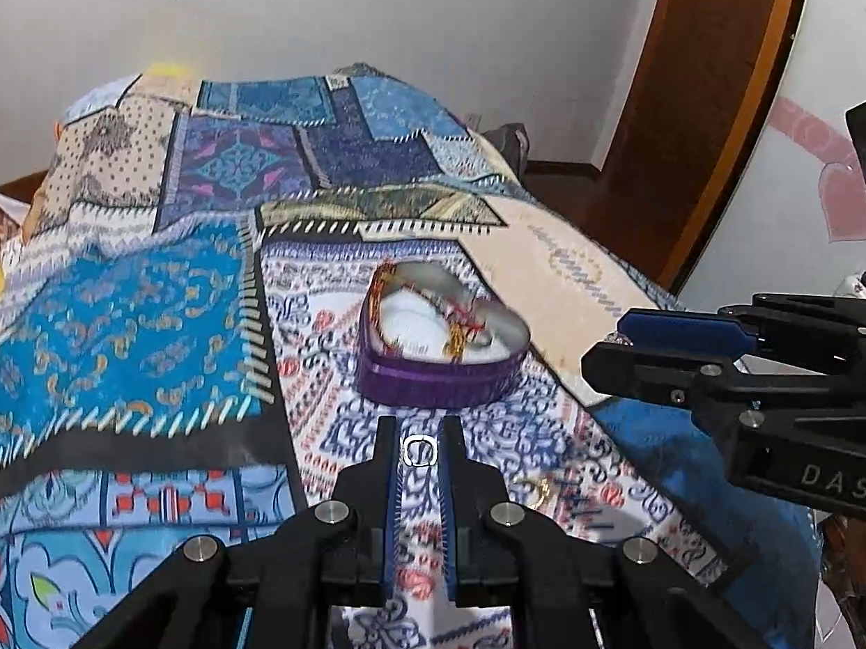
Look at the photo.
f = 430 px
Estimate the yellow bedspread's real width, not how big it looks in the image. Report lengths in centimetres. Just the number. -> not found
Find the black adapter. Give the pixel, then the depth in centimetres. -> not found
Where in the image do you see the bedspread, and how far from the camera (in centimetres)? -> column 143, row 319, 23.8 centimetres
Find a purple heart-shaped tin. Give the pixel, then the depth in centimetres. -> column 433, row 386, 21.3 centimetres
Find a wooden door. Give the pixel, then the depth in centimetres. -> column 701, row 83, 135.7 centimetres
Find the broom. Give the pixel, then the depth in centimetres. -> not visible
